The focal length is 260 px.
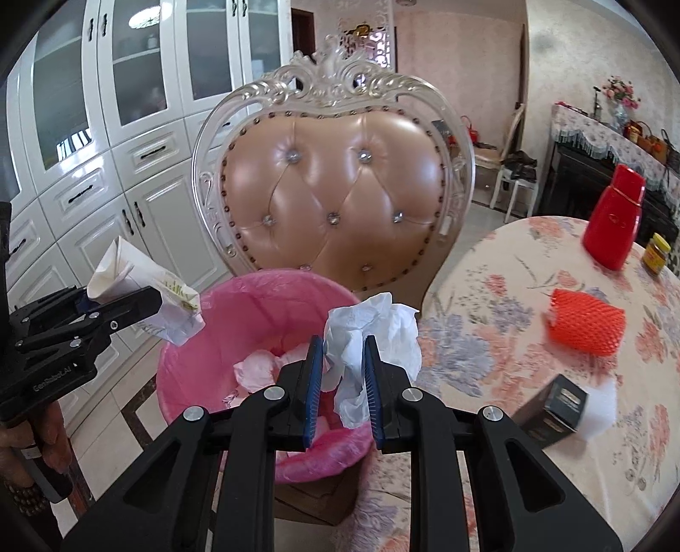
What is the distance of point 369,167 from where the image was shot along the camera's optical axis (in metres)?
0.419

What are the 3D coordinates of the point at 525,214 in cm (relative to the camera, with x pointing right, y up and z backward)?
(177.6, 63.8, -202.1)

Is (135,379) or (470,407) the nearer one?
(470,407)

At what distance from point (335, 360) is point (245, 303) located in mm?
245

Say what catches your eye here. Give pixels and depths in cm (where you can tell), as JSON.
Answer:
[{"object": "small yellow-lidded jar", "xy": [657, 253]}, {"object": "red flask", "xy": [612, 220]}, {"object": "small dark box", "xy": [551, 403], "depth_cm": 12.9}, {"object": "orange foam net", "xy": [586, 323]}, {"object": "white foam block", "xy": [601, 407]}, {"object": "round table", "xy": [509, 339], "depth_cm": 27.0}]

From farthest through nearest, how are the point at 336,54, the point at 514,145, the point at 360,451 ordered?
the point at 514,145
the point at 336,54
the point at 360,451

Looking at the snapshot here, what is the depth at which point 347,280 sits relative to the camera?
1.829 feet

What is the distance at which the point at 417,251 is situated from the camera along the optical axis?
0.522 metres

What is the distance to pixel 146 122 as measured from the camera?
726mm

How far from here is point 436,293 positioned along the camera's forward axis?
13.45 inches

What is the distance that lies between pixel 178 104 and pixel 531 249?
138.8cm

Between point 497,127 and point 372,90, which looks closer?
point 372,90

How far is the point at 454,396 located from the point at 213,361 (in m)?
0.299

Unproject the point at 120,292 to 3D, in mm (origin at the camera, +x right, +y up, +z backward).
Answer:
(-132, -7, -116)

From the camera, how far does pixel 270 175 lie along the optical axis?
1.393 feet

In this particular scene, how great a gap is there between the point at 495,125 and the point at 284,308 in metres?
3.854

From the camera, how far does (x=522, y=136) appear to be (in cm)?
174.3

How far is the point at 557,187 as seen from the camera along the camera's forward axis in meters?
1.473
